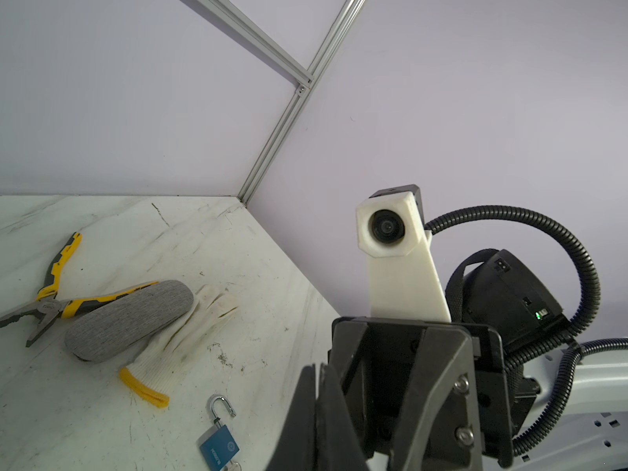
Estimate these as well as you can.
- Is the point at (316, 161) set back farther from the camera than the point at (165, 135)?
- Yes
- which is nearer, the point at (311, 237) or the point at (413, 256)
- The point at (413, 256)
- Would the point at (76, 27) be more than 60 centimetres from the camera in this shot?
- No
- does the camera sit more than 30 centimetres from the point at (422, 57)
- Yes
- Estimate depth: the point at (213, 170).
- 72.6 centimetres
